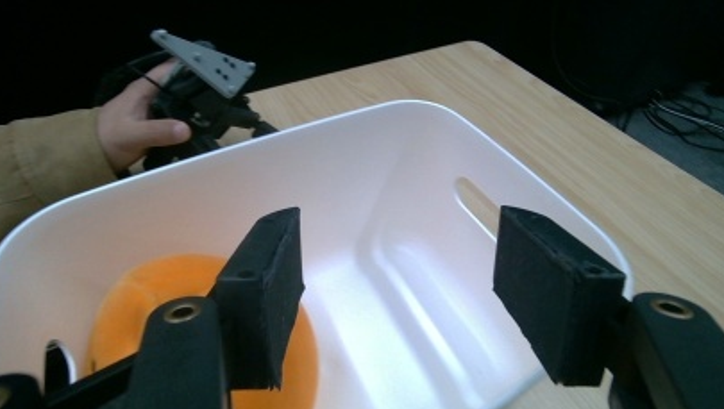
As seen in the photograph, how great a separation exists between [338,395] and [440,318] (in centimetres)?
9.7

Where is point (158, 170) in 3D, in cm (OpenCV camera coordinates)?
(-11.1, -1.8, 21.2)

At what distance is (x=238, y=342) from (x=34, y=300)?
18.1 centimetres

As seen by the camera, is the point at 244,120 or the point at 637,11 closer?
the point at 244,120

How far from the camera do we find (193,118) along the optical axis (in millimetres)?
349

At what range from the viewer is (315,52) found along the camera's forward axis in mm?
1453

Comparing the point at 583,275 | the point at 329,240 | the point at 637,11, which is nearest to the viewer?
the point at 583,275

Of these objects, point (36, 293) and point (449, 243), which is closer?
point (36, 293)

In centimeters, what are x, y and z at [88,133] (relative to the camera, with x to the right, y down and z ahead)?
(-22.9, -6.0, 32.6)

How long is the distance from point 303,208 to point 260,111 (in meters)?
0.271

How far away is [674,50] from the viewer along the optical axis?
1.497 meters

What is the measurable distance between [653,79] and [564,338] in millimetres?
1968

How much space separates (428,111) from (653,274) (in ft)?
0.871

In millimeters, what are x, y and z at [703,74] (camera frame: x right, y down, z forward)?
(1590, -608, 1786)

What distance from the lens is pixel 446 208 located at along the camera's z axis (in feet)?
0.942

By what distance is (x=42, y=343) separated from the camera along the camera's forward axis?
187 mm

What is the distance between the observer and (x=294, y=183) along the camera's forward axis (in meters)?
0.267

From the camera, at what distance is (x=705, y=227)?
385mm

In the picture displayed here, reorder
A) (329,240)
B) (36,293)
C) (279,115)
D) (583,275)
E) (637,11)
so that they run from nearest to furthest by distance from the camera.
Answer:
(583,275), (36,293), (329,240), (279,115), (637,11)

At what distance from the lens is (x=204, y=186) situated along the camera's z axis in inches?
9.09

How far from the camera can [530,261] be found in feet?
0.274

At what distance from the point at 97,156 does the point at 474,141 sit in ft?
1.004
